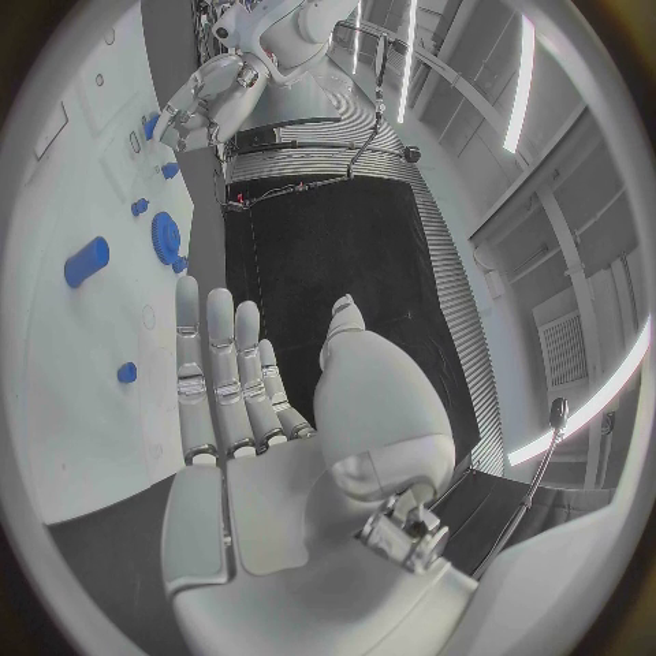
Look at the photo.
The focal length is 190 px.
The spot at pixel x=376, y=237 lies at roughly 110cm from the camera.
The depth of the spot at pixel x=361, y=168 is 123cm.
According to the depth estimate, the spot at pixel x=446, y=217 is 145cm from the camera.
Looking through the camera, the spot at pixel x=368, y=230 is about 109cm away.
